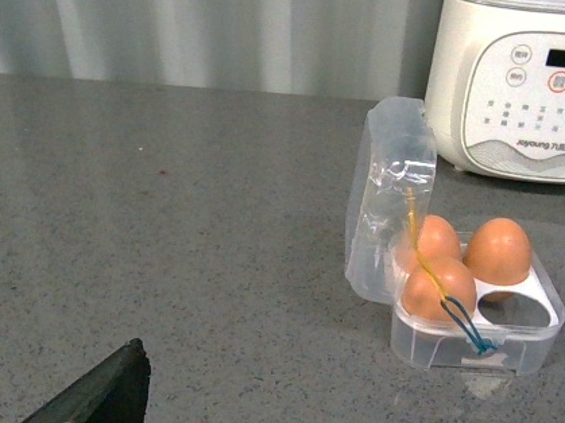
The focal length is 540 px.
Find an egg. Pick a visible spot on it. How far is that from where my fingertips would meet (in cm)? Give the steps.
Where the fingertips would meet: pixel (365, 360), depth ≈ 10.2 cm
Egg: pixel (498, 256), depth ≈ 33.8 cm
Forward = object depth − fingertip depth = 33.8 − 10.2 = 23.6 cm
Right of the fingertips ≈ 10.4 cm
Down from the fingertips ≈ -1.6 cm
Total distance = √(forward² + right² + down²) = √(23.6² + 10.4² + (-1.6)²) = 25.8 cm
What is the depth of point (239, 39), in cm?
73.1
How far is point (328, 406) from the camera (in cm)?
28.8
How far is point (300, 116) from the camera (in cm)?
69.2
